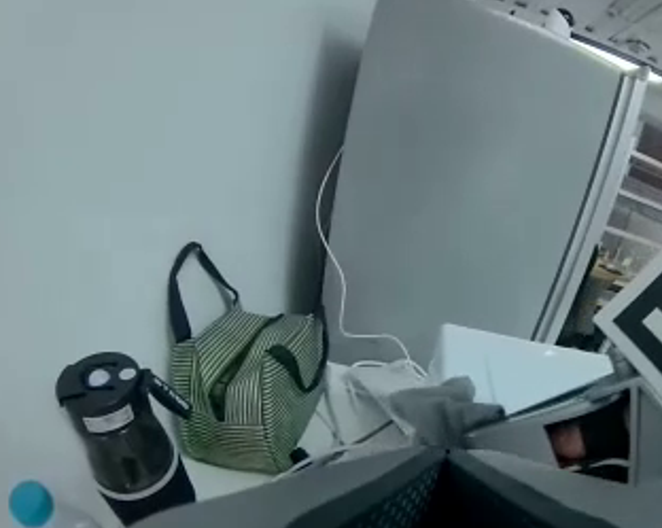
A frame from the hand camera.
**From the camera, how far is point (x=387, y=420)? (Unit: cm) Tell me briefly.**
The z-distance from the camera to point (x=387, y=420) is 47.4 cm.

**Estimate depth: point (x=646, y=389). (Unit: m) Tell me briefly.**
The camera is separated from point (x=646, y=389) by 0.075 m.

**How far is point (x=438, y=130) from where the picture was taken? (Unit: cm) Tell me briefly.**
Along the camera's viewing axis, point (x=438, y=130) is 53.5 cm out.

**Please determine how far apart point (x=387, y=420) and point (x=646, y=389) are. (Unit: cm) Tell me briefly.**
The vector from point (x=387, y=420) to point (x=646, y=389) has a length of 44.8 cm.

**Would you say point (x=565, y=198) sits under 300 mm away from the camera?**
No

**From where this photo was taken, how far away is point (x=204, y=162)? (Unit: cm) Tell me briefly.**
Point (x=204, y=162) sits 43.4 cm from the camera.

